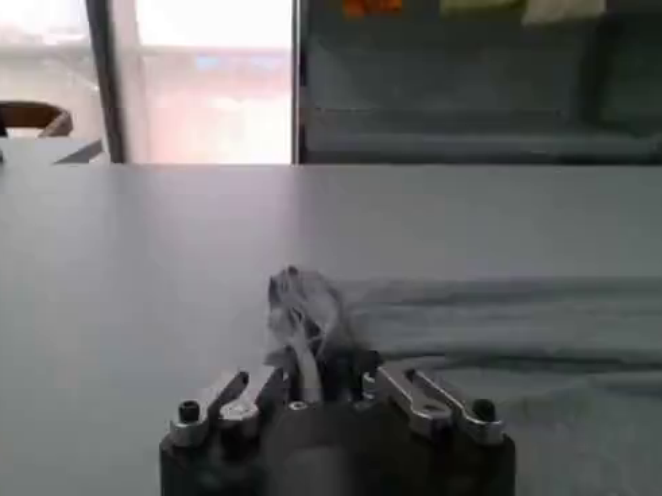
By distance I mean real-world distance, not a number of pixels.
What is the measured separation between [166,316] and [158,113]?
157.9 centimetres

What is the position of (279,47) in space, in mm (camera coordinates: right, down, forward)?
(-180, -692, 1534)

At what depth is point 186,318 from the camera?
0.26m

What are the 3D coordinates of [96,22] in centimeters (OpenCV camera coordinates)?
(-82.7, -79.5, 150.2)

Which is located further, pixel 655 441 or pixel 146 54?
pixel 146 54

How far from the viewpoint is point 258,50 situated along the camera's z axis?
1543 mm

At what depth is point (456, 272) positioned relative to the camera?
0.33m

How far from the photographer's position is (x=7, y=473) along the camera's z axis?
0.526 ft

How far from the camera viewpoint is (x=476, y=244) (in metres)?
0.38

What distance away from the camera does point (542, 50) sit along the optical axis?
145.0 centimetres

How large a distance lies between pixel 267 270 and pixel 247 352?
0.10 meters

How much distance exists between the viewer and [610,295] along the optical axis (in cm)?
30.9

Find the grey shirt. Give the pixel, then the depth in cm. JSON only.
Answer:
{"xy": [535, 324], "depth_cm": 25.7}

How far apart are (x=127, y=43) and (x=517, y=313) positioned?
1.71m

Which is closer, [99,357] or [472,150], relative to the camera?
[99,357]

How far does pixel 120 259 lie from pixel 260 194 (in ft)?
0.62

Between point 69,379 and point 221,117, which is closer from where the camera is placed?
point 69,379

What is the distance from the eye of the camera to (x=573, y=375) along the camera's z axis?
0.22 meters
